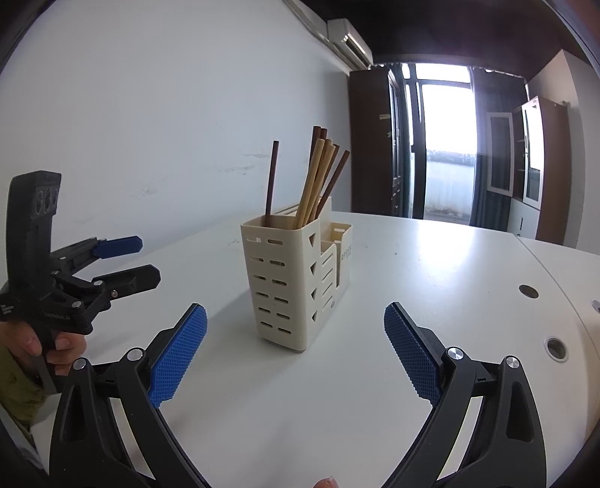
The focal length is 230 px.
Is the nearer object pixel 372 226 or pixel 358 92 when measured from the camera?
pixel 372 226

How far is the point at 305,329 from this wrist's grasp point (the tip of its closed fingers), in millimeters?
131

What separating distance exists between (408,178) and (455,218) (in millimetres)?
909

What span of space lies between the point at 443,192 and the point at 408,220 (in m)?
2.556

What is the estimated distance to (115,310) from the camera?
0.357 m

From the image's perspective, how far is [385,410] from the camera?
0.186 metres

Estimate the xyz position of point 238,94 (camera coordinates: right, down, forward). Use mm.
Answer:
(-296, -716, 897)

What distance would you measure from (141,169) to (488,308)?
1009 mm

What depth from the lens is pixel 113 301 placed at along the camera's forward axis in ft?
1.258

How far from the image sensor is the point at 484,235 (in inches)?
24.95

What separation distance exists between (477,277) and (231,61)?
125.1cm

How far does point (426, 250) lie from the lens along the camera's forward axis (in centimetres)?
56.0

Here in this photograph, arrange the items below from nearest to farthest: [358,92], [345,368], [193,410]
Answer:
[193,410]
[345,368]
[358,92]

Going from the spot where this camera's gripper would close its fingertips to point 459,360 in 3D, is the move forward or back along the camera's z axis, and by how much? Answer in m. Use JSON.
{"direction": "back", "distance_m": 0.071}

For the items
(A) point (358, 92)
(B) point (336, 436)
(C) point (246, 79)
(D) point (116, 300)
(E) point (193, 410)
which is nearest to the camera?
(B) point (336, 436)

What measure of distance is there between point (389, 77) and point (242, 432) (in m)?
2.559

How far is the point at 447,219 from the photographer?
111.31 inches

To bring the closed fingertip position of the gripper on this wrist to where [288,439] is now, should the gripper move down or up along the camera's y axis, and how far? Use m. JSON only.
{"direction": "down", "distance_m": 0.154}

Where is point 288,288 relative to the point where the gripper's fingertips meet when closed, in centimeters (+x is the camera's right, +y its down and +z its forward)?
(-1.4, 0.8, 10.2)

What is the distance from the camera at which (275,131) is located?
1.187 meters

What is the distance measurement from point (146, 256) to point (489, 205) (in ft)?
11.020

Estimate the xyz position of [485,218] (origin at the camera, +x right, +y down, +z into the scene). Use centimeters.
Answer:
(240.0, -34.1, 227.5)

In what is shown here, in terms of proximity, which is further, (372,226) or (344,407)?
(372,226)

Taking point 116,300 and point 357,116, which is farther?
point 357,116

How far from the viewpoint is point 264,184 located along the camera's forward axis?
1.191 metres

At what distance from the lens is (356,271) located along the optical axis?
48.5 cm

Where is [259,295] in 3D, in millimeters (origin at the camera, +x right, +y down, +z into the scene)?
(-47, 57, 256)
